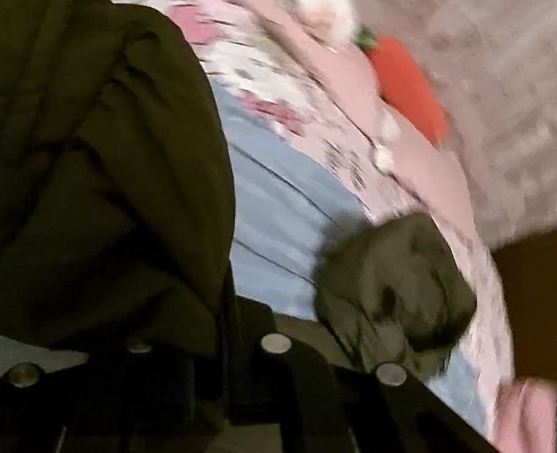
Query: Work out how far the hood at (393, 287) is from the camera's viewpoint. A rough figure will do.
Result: Approximately 50cm
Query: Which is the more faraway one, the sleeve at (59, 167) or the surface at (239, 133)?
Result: The surface at (239, 133)
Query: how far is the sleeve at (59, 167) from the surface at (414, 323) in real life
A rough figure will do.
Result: Approximately 62cm
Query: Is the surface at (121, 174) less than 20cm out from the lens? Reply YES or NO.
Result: YES
